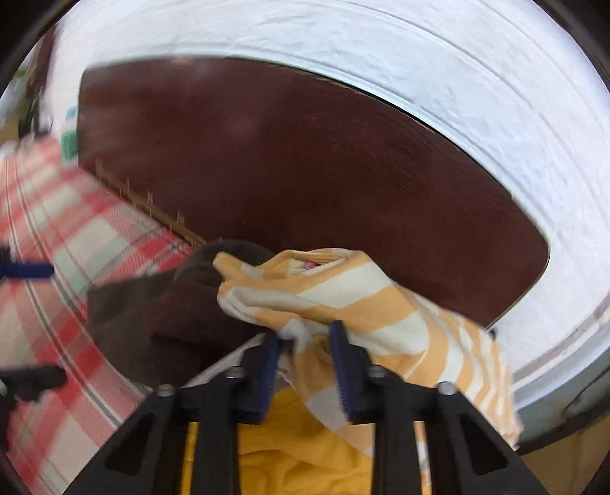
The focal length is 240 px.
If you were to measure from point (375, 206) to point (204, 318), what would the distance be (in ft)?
0.539

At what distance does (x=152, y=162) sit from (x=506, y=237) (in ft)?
1.356

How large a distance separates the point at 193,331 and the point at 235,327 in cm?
2.4

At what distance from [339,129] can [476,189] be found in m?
0.128

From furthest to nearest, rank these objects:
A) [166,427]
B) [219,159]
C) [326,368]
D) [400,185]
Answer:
[219,159], [400,185], [326,368], [166,427]

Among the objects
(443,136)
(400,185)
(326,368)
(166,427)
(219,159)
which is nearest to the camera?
(166,427)

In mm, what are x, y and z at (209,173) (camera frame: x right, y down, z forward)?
(-110, -107, 237)

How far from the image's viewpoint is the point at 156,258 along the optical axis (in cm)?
20.3

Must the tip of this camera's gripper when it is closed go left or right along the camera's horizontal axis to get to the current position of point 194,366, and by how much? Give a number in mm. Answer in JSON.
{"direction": "left", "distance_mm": 63}

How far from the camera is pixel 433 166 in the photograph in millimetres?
159

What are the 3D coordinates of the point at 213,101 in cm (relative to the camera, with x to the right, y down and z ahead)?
(-9.7, -17.4, 18.9)

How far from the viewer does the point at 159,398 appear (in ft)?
0.190

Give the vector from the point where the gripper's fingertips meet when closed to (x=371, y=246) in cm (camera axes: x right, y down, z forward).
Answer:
(6.2, -5.6, 9.1)

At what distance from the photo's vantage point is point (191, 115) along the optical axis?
202 millimetres

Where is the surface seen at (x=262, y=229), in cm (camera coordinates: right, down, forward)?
(-4.8, -4.1, 25.7)

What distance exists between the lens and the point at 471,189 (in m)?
0.154

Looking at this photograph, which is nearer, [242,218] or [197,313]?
[197,313]

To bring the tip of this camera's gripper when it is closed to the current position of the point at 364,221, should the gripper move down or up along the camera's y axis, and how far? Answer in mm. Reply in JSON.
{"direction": "up", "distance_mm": 78}

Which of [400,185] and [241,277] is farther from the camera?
[400,185]

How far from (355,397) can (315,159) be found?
7.41 inches

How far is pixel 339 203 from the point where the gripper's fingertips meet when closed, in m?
0.128

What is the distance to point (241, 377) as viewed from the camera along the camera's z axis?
72 mm

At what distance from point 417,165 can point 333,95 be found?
0.296 feet

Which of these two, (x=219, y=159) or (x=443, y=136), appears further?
(x=219, y=159)

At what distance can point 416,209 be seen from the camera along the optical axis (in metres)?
0.184

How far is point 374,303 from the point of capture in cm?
10.9

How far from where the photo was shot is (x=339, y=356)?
8.8 cm
